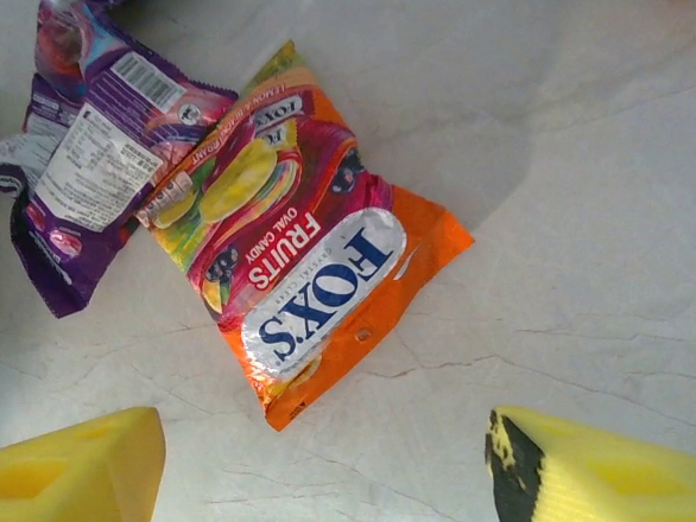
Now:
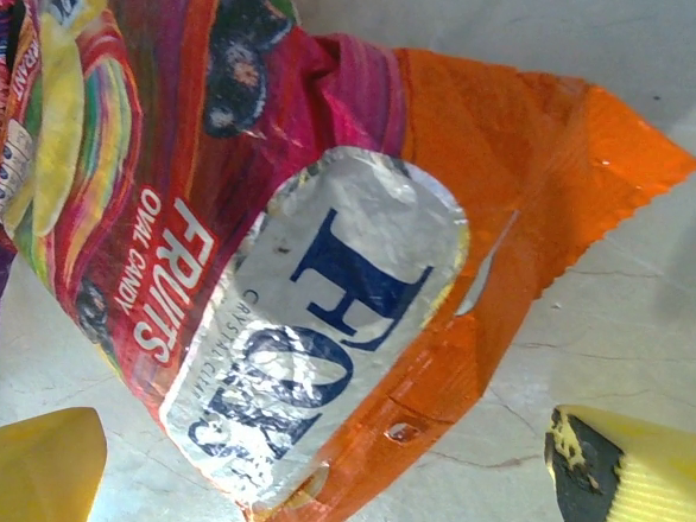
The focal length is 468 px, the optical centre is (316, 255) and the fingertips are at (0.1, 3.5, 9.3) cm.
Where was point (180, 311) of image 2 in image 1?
[288, 259]
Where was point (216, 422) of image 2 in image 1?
[281, 318]
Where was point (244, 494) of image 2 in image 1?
[275, 367]
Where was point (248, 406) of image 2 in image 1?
[305, 305]
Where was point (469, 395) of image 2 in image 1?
[392, 321]
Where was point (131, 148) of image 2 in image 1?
[289, 192]
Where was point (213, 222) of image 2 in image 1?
[322, 221]
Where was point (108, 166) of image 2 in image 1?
[272, 197]
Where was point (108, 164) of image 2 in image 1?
[272, 196]
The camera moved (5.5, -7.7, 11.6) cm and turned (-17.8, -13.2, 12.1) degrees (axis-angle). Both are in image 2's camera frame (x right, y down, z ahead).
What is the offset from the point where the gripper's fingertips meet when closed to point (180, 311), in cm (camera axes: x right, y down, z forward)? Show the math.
Match in image 1: (288, 259)
Lens distortion: small
Without the rotation = (288, 259) rotated by (17.8, 13.2, -12.1) degrees = (383, 103)
Parallax in y = 103 − 311 = -208 px
Pixels from centre = 103 − 255 = -152 px
Depth = (focal length × move down − pixels from centre × move ahead) ÷ parallax = (468 × (-7.7) − (-152) × 11.6) ÷ (-208) = (-3603.6 − (-1763.2)) ÷ (-208) = -1840.4 ÷ (-208) = 8.8 cm
Right of the camera = (x − centre x) × depth ÷ focal length = (180 − 316) × 8.8 ÷ 468 = -2.6 cm
Down from the camera = (y − centre y) × depth ÷ focal length = (311 − 255) × 8.8 ÷ 468 = 1.1 cm
From the fingertips = (right, down, depth) − fingertips = (-2.6, 1.1, 8.8) − (0.1, 3.5, 9.3) = (-2.7, -2.4, -0.5) cm
Between the fingers? no
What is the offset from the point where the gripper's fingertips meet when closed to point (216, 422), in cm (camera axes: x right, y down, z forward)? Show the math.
Match in image 1: (281, 318)
Lens distortion: small
Without the rotation = (281, 318) rotated by (17.8, 13.2, -12.1) degrees = (388, 166)
Parallax in y = 166 − 422 = -256 px
Pixels from centre = 166 − 255 = -89 px
Depth = (focal length × move down − pixels from centre × move ahead) ÷ parallax = (468 × (-7.7) − (-89) × 11.6) ÷ (-256) = (-3603.6 − (-1032.4)) ÷ (-256) = -2571.2 ÷ (-256) = 10.0 cm
Right of the camera = (x − centre x) × depth ÷ focal length = (216 − 316) × 10.0 ÷ 468 = -2.1 cm
Down from the camera = (y − centre y) × depth ÷ focal length = (422 − 255) × 10.0 ÷ 468 = 3.6 cm
From the fingertips = (right, down, depth) − fingertips = (-2.1, 3.6, 10.0) − (0.1, 3.5, 9.3) = (-2.2, 0.1, 0.7) cm
Between the fingers? maybe
